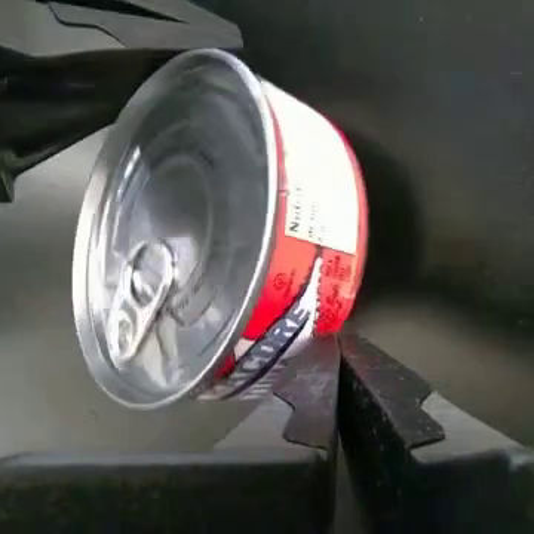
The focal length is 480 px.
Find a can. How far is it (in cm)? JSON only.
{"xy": [220, 245], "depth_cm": 11.5}
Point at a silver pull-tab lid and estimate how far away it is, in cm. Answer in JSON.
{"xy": [138, 298], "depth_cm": 13.0}
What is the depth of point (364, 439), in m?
0.078
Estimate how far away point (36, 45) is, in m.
0.113
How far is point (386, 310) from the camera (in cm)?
14.5
